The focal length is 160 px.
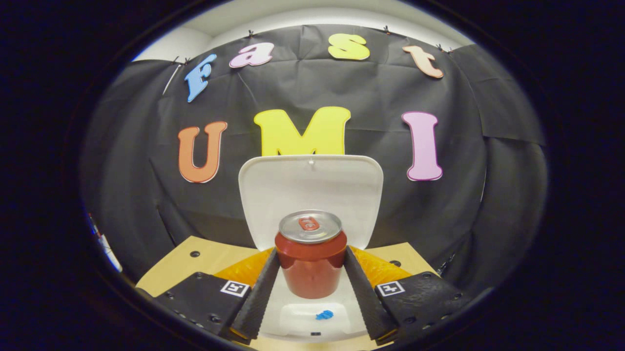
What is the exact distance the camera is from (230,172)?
1.827 ft

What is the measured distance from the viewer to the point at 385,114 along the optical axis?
1.585ft

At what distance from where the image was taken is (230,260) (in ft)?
1.688

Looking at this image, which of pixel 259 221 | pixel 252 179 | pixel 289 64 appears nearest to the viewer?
pixel 252 179

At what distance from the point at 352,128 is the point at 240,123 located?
427 millimetres

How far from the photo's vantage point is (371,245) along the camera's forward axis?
612 millimetres

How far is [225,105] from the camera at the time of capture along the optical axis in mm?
514

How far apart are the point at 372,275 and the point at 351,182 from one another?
0.468ft

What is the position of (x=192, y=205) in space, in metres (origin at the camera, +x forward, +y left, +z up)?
(0.580, 0.599, -0.139)

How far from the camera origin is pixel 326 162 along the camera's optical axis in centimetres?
19.3

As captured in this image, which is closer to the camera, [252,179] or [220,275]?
[220,275]

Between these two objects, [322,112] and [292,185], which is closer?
[292,185]

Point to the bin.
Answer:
(293, 320)

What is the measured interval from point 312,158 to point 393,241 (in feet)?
2.151

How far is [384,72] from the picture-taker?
441 millimetres

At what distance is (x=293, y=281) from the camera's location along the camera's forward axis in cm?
11.3

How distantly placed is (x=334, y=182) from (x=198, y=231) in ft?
2.719

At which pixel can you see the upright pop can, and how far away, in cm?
(310, 254), 10.0 cm

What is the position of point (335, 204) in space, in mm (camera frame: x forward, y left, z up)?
(216, -30, -38)
